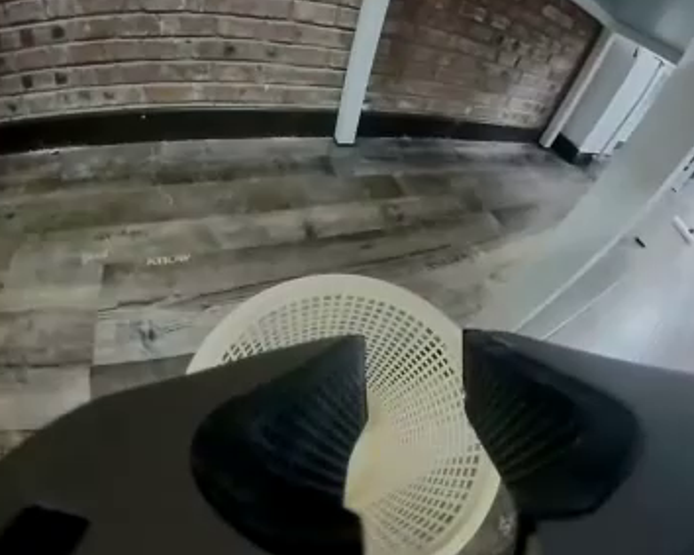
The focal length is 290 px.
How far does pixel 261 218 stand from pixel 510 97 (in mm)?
1074

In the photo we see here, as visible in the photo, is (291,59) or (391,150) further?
(391,150)

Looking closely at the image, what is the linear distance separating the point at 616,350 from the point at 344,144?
3.361ft

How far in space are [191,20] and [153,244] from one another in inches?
20.15

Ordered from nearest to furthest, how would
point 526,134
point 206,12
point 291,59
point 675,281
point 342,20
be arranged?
point 206,12 < point 342,20 < point 291,59 < point 675,281 < point 526,134

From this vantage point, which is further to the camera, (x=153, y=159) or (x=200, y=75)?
(x=153, y=159)

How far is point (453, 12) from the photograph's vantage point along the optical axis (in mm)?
597

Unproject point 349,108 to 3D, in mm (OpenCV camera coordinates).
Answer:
(-7, -485, 773)

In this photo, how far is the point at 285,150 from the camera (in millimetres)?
817

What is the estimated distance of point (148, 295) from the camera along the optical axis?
0.540m

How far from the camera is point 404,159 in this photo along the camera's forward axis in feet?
2.947

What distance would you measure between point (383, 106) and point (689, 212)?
2.241m

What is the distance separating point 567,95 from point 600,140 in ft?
1.130

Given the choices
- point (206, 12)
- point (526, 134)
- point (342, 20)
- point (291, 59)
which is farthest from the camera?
point (526, 134)

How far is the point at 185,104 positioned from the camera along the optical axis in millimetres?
686

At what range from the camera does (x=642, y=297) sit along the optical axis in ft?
2.435

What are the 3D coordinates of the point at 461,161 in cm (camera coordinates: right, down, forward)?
(41.3, -41.0, 96.0)

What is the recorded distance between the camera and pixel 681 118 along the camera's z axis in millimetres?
116

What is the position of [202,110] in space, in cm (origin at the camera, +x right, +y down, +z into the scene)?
(-41.7, -42.3, 71.1)

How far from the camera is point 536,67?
0.819m

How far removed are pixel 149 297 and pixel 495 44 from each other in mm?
1198

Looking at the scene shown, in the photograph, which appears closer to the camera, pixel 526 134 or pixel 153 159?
pixel 153 159

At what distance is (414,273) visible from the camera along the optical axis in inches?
26.24
